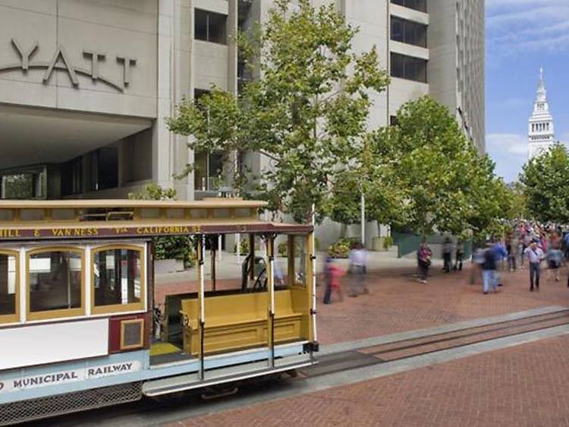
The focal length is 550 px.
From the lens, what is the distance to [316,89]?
1747 cm

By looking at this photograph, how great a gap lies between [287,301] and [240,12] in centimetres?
2936

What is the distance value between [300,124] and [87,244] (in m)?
11.5

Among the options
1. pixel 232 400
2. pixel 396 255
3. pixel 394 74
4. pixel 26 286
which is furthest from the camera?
pixel 394 74

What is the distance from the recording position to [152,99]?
27.1 metres

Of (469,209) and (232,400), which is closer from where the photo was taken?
(232,400)

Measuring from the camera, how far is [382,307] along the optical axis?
51.0ft

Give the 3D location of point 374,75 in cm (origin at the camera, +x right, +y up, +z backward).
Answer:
(298, 456, -1828)

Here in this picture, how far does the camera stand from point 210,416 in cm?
730

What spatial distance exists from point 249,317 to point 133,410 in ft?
6.78

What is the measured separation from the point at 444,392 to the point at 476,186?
55.1 ft

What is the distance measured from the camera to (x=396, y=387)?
8500 millimetres

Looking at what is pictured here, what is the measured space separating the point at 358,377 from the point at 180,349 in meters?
2.96

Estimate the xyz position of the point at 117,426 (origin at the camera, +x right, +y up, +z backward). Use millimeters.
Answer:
(-2113, -2700, -7008)

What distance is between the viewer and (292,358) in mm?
8422

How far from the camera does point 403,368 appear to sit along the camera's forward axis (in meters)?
9.54

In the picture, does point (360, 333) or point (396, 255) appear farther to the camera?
point (396, 255)

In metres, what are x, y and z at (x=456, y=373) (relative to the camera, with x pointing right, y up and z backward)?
(2.86, -2.66, -9.20)

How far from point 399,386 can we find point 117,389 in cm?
419

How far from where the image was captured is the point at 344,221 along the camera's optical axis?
32.8m

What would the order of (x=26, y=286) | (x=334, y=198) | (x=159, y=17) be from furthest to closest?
1. (x=159, y=17)
2. (x=334, y=198)
3. (x=26, y=286)

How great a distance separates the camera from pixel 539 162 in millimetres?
38312
